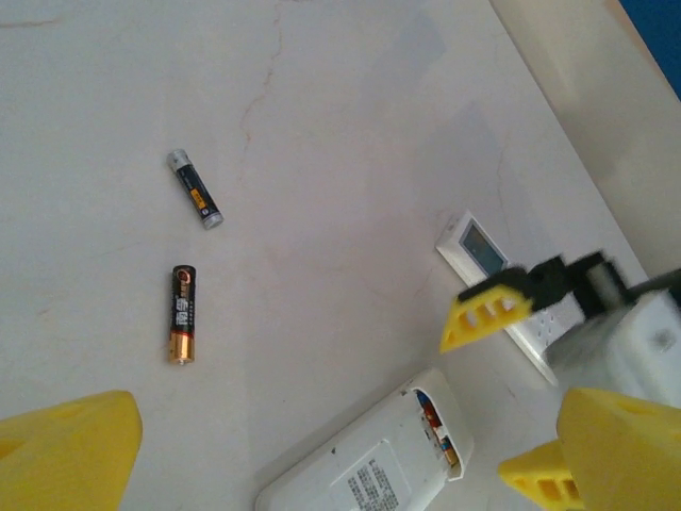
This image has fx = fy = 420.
Relative to my fingers, the small display at column 485, row 250 is on my right.
The approach depth from the fingertips to the small display at column 485, row 250 is about 23.0 centimeters.
The lateral offset of the remote control at column 361, row 474 from the gripper fingertips is 0.7 centimeters right.
In the end effector frame, the vertical misalignment between the approach axis and the remote control at column 361, row 474 is 9.9 centimeters down.
Only counting the approach direction, the remote control at column 361, row 474 is forward of the fingertip plane by 5.8 centimeters.
